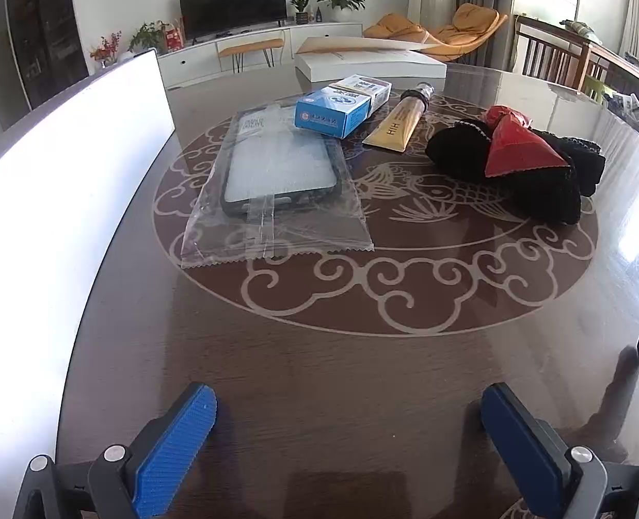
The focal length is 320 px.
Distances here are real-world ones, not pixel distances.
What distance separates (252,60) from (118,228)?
2678 mm

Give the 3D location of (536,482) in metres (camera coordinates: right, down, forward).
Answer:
(0.057, 0.057, 0.053)

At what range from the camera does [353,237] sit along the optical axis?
0.555 feet

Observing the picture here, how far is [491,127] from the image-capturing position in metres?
0.185

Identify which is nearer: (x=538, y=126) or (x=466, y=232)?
(x=466, y=232)

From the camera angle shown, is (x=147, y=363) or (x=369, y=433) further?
(x=147, y=363)

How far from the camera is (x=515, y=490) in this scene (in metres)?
0.076

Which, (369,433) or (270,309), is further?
(270,309)

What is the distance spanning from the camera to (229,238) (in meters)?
0.176

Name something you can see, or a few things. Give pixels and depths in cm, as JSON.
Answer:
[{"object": "bagged phone case", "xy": [278, 169], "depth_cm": 20.1}]

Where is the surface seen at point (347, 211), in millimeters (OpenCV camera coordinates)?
(16, -28, 184)

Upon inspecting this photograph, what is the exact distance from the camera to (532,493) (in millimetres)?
52

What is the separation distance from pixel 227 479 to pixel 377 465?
0.180 feet

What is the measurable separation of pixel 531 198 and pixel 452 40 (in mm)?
2109

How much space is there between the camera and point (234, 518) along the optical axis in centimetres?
8.1

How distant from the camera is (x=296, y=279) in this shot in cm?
15.2

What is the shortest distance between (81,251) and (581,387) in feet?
0.902

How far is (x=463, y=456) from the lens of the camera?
9.0 cm
